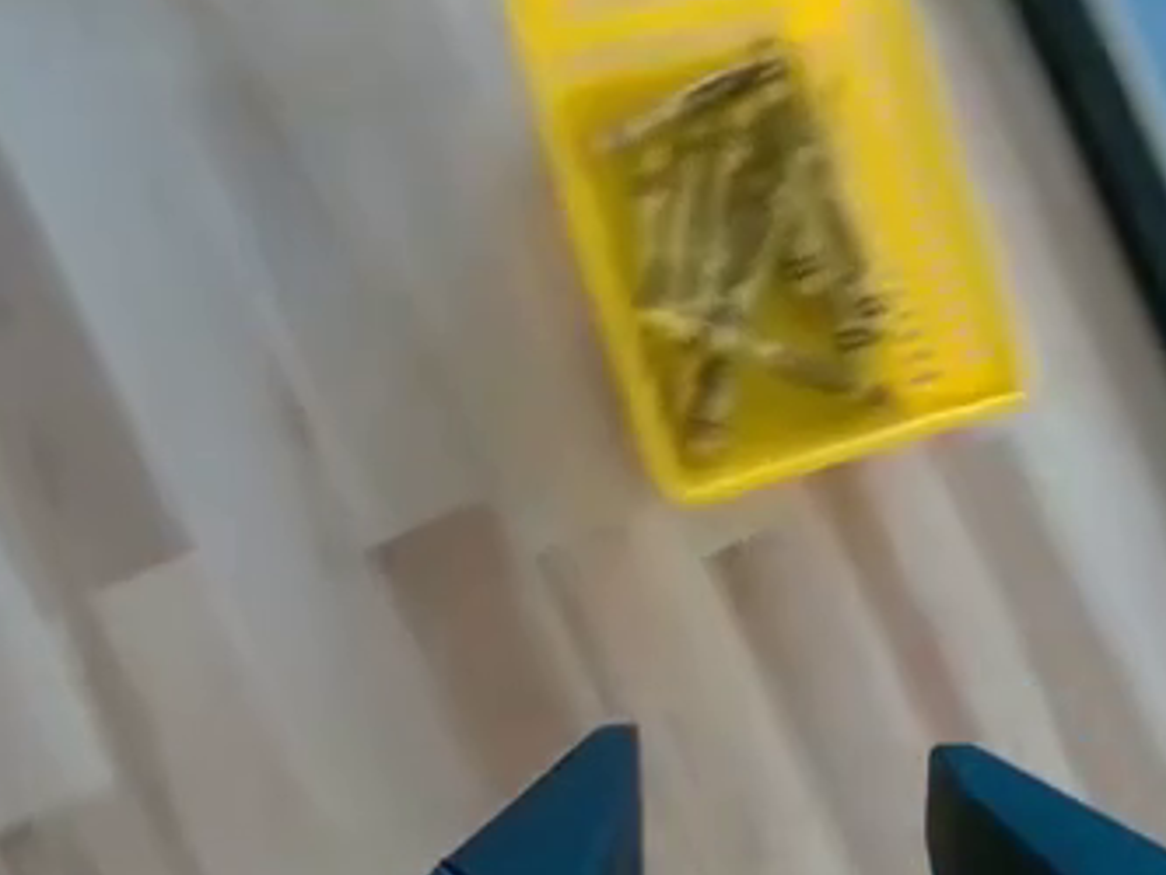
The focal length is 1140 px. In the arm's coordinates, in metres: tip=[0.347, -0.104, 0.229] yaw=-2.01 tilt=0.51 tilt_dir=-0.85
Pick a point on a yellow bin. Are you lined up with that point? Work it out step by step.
Yellow bin: at (628, 22)
Spot straight below the gripper: (571, 729)
Offset right in the image ~ 0.009 m
Offset up in the image ~ 0.204 m
Image right, in the arm's axes = (cos(yaw), sin(yaw)) = (cos(-2.01), sin(-2.01)) = (-0.425, -0.905)
Image up, in the arm's axes = (-sin(yaw), cos(yaw)) = (0.905, -0.425)
Move = offset right * image right + offset up * image up = 0.009 * (-0.425, -0.905) + 0.204 * (0.905, -0.425) = (0.181, -0.095) m
Goal = tip + move = (0.347, -0.104) + (0.181, -0.095) = (0.528, -0.199) m
Distance to move = sqrt(0.181**2 + (-0.095)**2) = 0.204 m
Lined up (within 0.02 m)? 0.204 >= 0.02, so no
